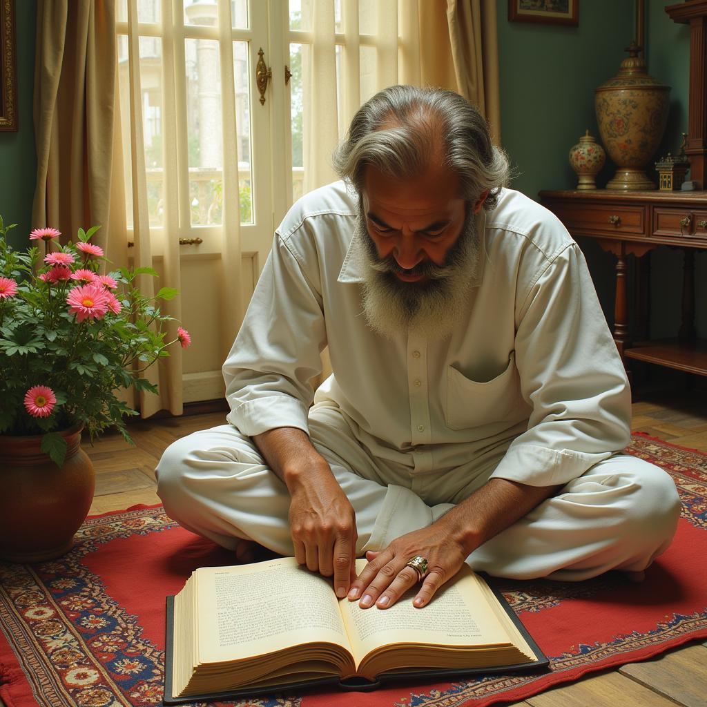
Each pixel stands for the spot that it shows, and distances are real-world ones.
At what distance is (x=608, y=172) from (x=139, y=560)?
311 centimetres

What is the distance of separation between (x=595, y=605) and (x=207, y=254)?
2.26m

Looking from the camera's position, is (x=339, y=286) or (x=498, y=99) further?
(x=498, y=99)

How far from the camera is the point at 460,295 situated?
1.83 m

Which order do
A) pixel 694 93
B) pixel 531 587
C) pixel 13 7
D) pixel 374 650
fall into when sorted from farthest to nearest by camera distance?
pixel 694 93, pixel 13 7, pixel 531 587, pixel 374 650

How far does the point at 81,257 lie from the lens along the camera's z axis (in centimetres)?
207

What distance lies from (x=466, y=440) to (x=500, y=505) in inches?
11.8

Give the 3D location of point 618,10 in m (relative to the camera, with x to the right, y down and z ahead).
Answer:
(1.24, -1.61, 4.26)

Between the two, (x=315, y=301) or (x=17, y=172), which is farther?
(x=17, y=172)

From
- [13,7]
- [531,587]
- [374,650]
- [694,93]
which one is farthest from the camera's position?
[694,93]

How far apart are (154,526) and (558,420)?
1.03m

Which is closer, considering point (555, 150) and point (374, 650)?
point (374, 650)

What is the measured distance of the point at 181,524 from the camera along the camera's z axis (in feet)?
6.37

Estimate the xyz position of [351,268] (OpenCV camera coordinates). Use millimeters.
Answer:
(-5, -182, 1955)

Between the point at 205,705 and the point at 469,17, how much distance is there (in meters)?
3.13

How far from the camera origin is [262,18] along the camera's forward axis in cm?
350

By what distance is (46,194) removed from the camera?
10.2 feet

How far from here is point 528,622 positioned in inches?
65.1

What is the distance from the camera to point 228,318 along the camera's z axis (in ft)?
11.7

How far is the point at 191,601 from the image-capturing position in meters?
1.53

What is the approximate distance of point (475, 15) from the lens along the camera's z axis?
3.76 m

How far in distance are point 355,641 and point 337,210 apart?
958 millimetres

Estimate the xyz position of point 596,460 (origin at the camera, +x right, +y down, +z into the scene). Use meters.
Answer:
(0.48, 0.21, 1.78)
